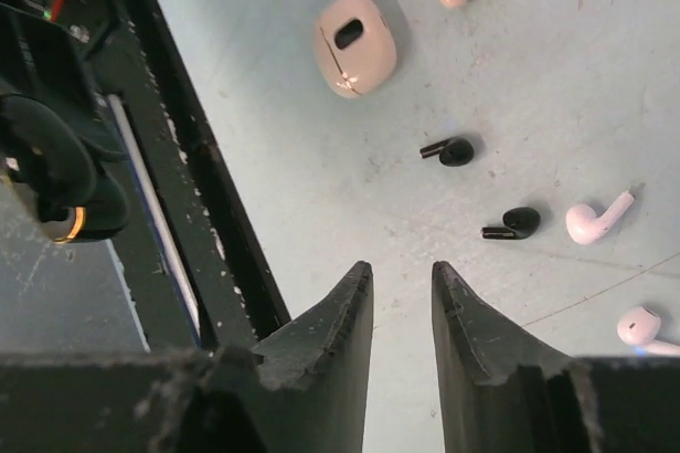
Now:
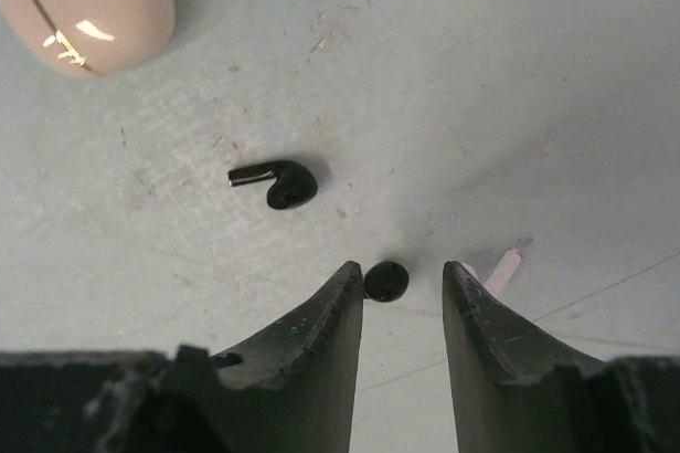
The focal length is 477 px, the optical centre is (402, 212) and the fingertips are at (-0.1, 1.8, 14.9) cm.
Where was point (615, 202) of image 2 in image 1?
out of view
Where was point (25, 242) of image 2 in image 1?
[310, 209]
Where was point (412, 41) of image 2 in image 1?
[534, 48]
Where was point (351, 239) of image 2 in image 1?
[499, 193]
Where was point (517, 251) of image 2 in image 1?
[629, 192]
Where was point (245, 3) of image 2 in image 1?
[435, 47]
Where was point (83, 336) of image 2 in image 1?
[329, 274]
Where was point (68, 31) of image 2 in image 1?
[347, 72]
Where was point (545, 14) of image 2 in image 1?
[628, 10]
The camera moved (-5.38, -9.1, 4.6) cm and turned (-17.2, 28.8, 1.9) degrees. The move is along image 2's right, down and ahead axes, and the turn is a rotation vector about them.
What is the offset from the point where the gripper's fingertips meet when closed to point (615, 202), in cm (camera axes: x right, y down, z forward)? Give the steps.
Same point in image 1: out of view, so can't triangulate
Depth by eye ≈ 17.1 cm
Right of the camera = (x - centre x) * depth / focal length = (615 - 402) * 17.1 / 477 = 7.6 cm
Down from the camera = (y - centre y) * depth / focal length = (202 - 212) * 17.1 / 477 = -0.4 cm
Offset = (right, down, depth) - fingertips = (7.6, -0.4, 17.1) - (-0.1, 1.8, 14.9) = (7.7, -2.2, 2.2) cm
Between the fingers? no
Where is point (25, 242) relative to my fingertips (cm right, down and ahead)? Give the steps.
Same point in image 1: (310, 209)
Lens distortion: small
With the camera's turn undone = (310, 209) rotated by (17.2, -28.8, -1.9) degrees = (-15, 44)
Disparity in y = 44 - 242 = -198 px
Pixels from centre = 44 - 212 = -168 px
Depth = (focal length * move down - pixels from centre * move ahead) / disparity = (477 * (-9.1) - (-168) * 4.6) / (-198) = (-4340.7 - (-772.8)) / (-198) = -3567.9 / (-198) = 18.0 cm
Right of the camera ≈ -14.4 cm
Down from the camera ≈ 1.1 cm
Offset = (right, down, depth) - fingertips = (-14.4, 1.1, 18.0) - (-0.1, 1.8, 14.9) = (-14.3, -0.7, 3.1) cm
Between the fingers? no
